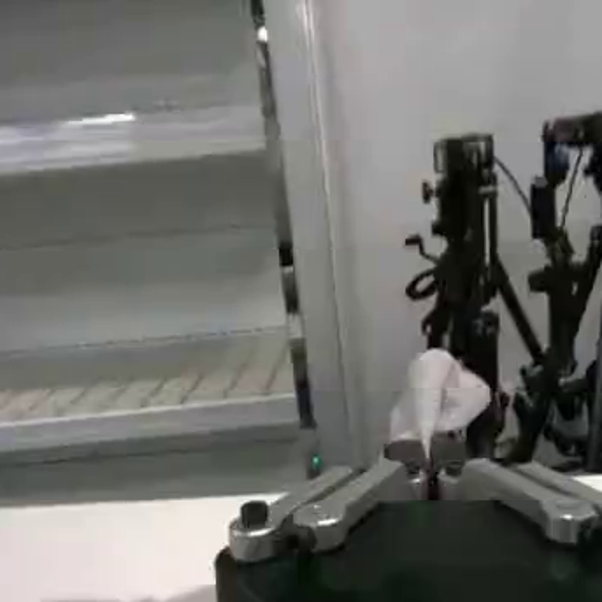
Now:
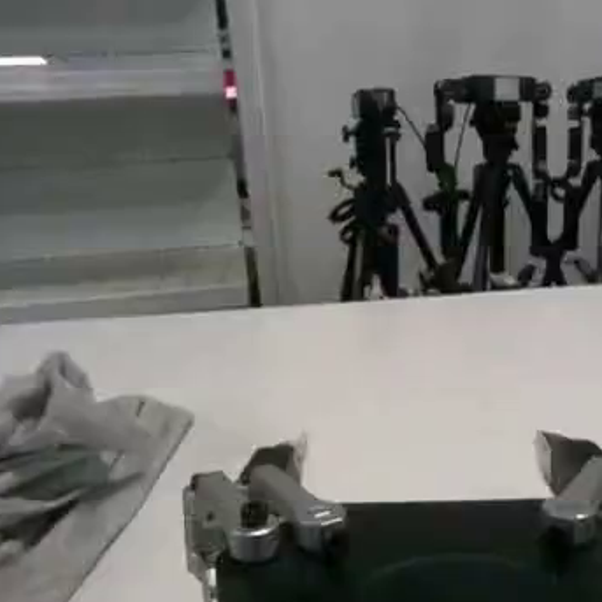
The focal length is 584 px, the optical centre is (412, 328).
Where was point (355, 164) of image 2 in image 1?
[439, 231]
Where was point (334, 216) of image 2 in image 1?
[411, 292]
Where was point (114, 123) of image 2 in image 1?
[155, 189]
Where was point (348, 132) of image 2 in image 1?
[429, 190]
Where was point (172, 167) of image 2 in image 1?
[220, 237]
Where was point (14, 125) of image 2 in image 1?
[45, 195]
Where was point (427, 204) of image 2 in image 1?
[533, 282]
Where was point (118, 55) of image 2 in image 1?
[161, 110]
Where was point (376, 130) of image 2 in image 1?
[468, 189]
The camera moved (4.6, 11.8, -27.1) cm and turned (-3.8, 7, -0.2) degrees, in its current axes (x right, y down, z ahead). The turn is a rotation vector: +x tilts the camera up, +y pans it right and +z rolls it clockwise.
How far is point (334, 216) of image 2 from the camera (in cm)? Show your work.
Match in image 1: (411, 292)
Lens distortion: small
Corrected for the turn = (411, 292) rotated by (3.8, -7, 0.2) degrees = (339, 252)
Shift in y = 252 - 216 = 36 px
Pixels from centre = 252 - 328 = -76 px
Depth = (focal length · move down - pixels from centre · move ahead) / shift = (584 · 11.8 - (-76) · (-27.1)) / 36 = (6891.2 - 2059.6) / 36 = 4831.6 / 36 = 134.2 cm
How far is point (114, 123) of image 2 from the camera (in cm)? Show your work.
Match in image 1: (155, 189)
Lens distortion: small
Corrected for the turn = (155, 189) rotated by (3.8, -7, 0.2) degrees = (59, 136)
Shift in x = 59 - 114 = -55 px
Pixels from centre = 59 - 412 = -353 px
Depth = (focal length · move right - pixels from centre · move ahead) / shift = (584 · 4.6 - (-353) · (-27.1)) / (-55) = (2686.4 - 9566.3) / (-55) = -6879.9 / (-55) = 125.1 cm
